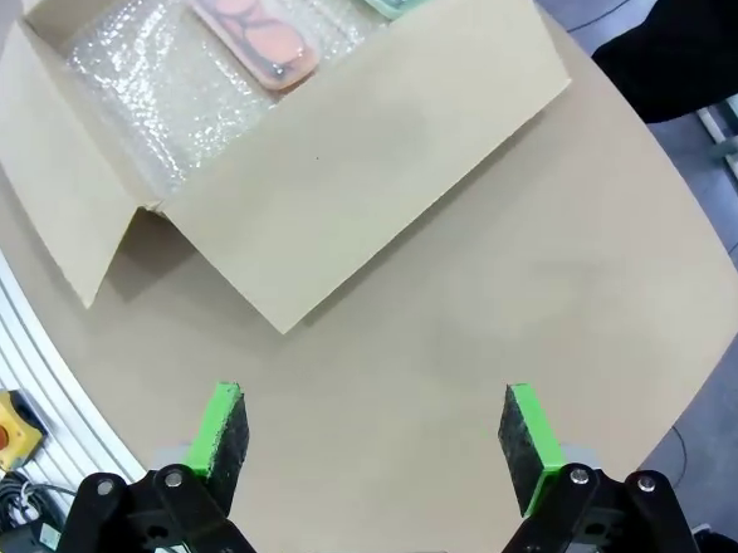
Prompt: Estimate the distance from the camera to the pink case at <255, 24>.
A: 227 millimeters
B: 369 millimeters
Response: B: 369 millimeters

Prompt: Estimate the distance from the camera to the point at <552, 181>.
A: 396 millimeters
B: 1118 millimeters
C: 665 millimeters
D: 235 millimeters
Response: A: 396 millimeters

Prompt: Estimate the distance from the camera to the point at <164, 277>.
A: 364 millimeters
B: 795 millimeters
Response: A: 364 millimeters

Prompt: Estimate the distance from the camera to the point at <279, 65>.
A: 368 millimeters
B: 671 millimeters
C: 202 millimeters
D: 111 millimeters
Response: A: 368 millimeters

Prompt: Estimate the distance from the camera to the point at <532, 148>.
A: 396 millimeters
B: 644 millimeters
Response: A: 396 millimeters

